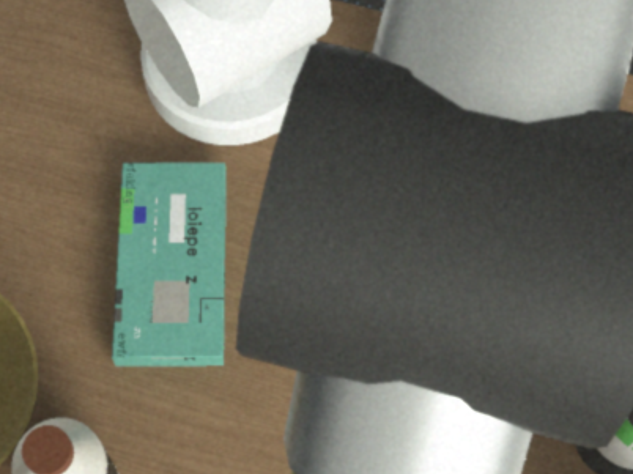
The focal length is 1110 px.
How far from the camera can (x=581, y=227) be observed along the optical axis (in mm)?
258

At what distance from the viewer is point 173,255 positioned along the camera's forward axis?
33.14 inches

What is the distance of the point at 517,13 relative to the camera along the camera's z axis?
0.276m

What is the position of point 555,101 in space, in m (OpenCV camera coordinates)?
(0.058, -0.033, 0.276)

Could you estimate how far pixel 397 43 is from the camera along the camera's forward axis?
11.44 inches

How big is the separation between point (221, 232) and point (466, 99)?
588 mm

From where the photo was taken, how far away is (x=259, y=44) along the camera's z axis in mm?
816

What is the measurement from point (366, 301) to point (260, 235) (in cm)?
3.0

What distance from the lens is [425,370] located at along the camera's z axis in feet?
0.900

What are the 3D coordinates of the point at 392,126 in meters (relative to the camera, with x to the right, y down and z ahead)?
(0.018, -0.026, 0.267)

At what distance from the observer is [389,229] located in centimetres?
26.1

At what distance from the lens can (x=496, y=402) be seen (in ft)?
0.912

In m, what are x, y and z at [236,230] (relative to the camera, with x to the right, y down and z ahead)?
(-0.063, -0.005, 0.877)

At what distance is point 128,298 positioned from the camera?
0.827 m
